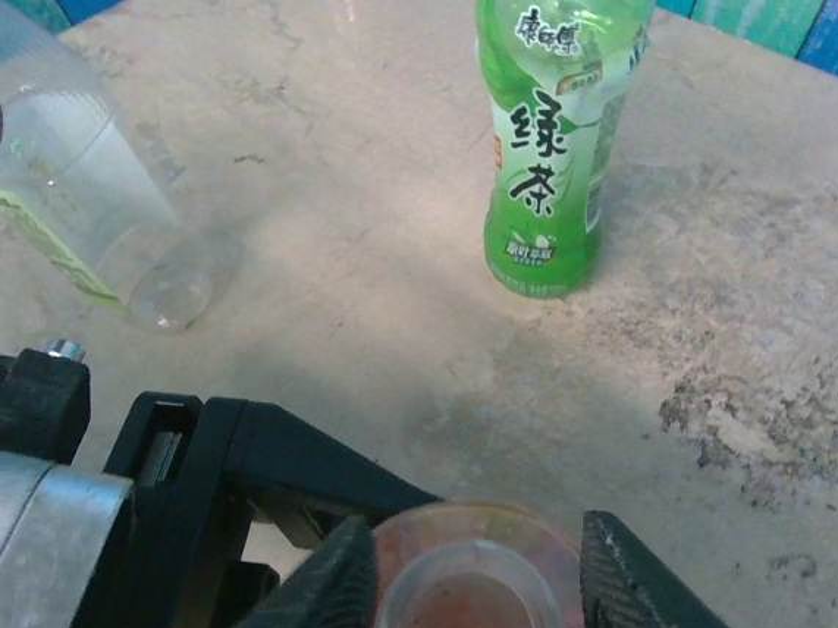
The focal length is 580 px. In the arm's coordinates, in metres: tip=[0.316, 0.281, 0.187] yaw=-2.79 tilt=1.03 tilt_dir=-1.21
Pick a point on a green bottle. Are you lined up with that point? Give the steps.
Green bottle: at (559, 59)
Where the gripper would land, going straight down: (480, 564)
Gap right in the picture ≈ 0.030 m
Gap up in the picture ≈ 0.171 m
Picture right, in the arm's axes = (cos(yaw), sin(yaw)) = (cos(-2.79), sin(-2.79)) = (-0.939, -0.344)
Picture up, in the arm's axes = (-sin(yaw), cos(yaw)) = (0.344, -0.939)
Move = gap right × picture right + gap up × picture up = 0.030 × (-0.939, -0.344) + 0.171 × (0.344, -0.939) = (0.031, -0.171) m
Target = tip + move = (0.316, 0.281) + (0.031, -0.171) = (0.347, 0.110) m
Distance to move = √(0.031² + (-0.171)²) = 0.174 m
Lined up (within 0.02 m)? 0.174 ≥ 0.02, so no
